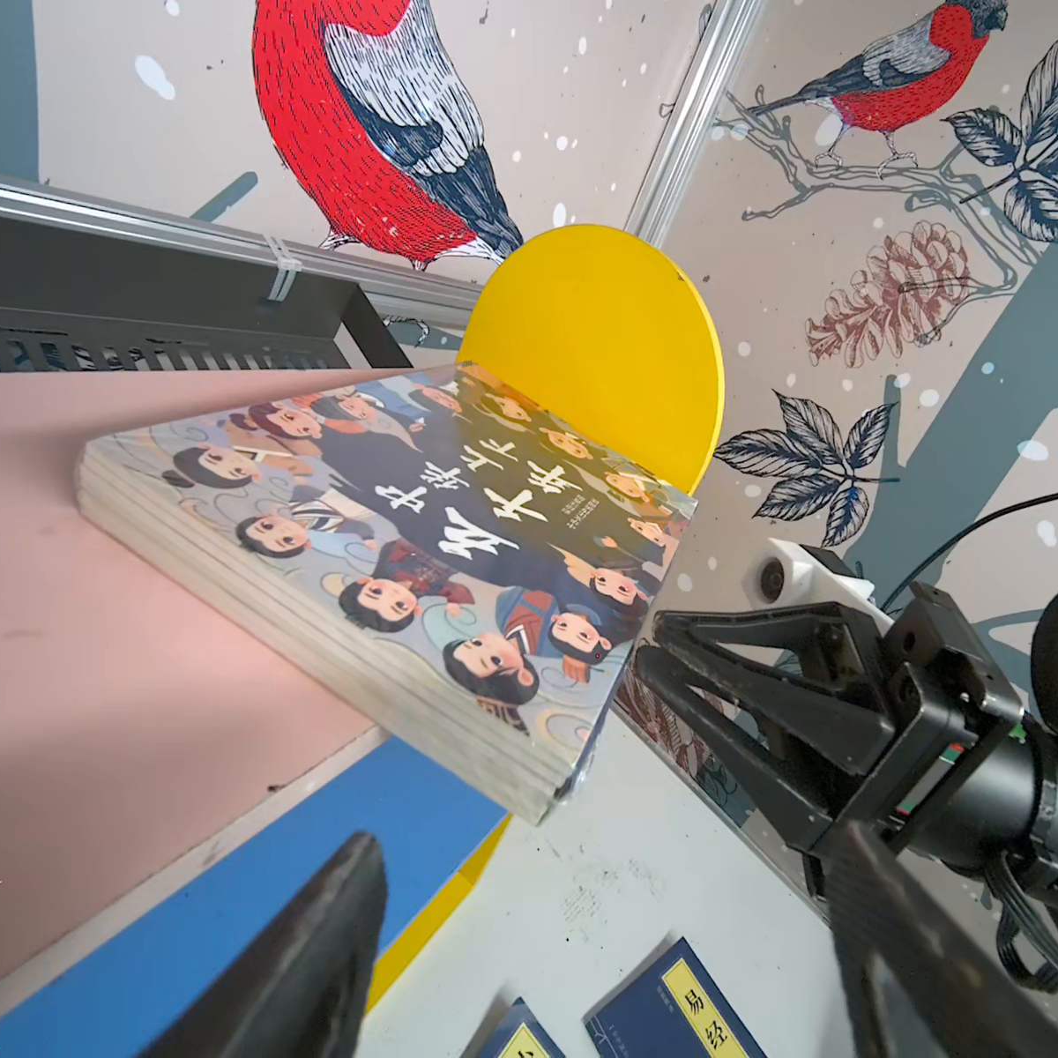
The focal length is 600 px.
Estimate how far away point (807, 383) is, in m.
0.684
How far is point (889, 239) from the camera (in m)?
0.617
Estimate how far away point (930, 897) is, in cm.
7.7
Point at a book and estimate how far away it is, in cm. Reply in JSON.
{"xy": [428, 541], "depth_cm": 21.9}
